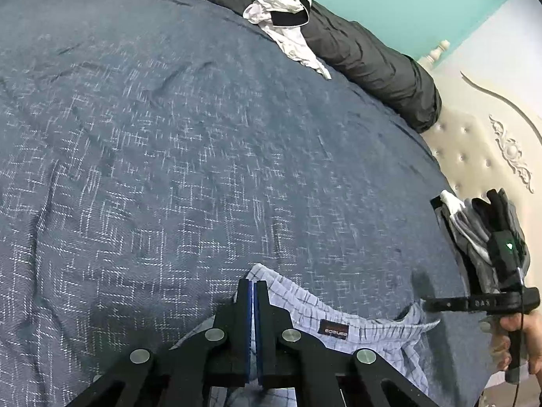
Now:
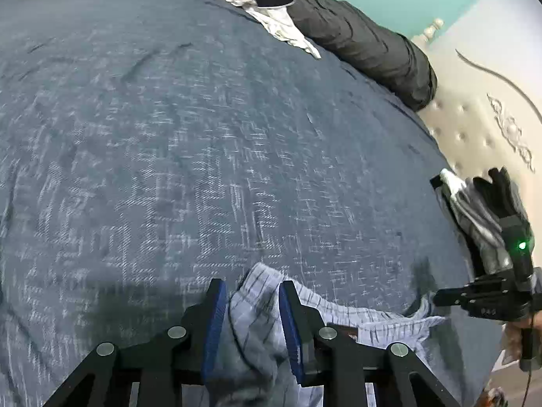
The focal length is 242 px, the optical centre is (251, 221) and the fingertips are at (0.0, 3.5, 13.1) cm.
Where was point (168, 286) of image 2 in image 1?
[199, 286]
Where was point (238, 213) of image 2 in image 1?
[259, 226]
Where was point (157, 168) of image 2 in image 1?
[190, 180]
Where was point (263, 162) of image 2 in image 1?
[281, 180]
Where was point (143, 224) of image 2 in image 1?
[179, 230]
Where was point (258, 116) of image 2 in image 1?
[275, 137]
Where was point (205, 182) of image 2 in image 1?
[231, 196]
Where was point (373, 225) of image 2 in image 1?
[375, 241]
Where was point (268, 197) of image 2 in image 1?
[285, 212]
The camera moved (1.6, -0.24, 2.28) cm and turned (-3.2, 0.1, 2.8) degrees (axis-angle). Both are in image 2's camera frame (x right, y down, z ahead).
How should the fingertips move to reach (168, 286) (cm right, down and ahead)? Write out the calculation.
Match in image 1: (199, 286)
Lens distortion: too large to triangulate
Depth by eye ≈ 13.2 cm
Right of the camera ≈ -4.8 cm
Down from the camera ≈ 3.8 cm
Offset = (right, down, depth) - fingertips = (-4.8, 3.8, 13.2) - (0.0, 3.5, 13.1) = (-4.8, 0.3, 0.1) cm
Is that point where the fingertips would close? maybe
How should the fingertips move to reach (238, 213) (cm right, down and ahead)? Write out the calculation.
Match in image 1: (259, 226)
Lens distortion: small
Corrected for the turn = (259, 226) rotated by (3.2, -0.1, -2.8) degrees = (258, 212)
Shift in x = 258 - 238 = 20 px
Pixels from centre = 258 - 251 = 7 px
Depth = (focal length × move right - pixels from centre × move ahead) / shift = (242 × 1.6 - 7 × 2.28) / 20 = (387.2 - 15.96) / 20 = 371.24 / 20 = 18.6 cm
Right of the camera = (x - centre x) × depth / focal length = (238 - 251) × 18.6 / 242 = -1.0 cm
Down from the camera = (y - centre y) × depth / focal length = (213 - 221) × 18.6 / 242 = -0.6 cm
Offset = (right, down, depth) - fingertips = (-1.0, -0.6, 18.6) - (0.0, 3.5, 13.1) = (-1.0, -4.1, 5.5) cm
Is that point where the fingertips would close? no
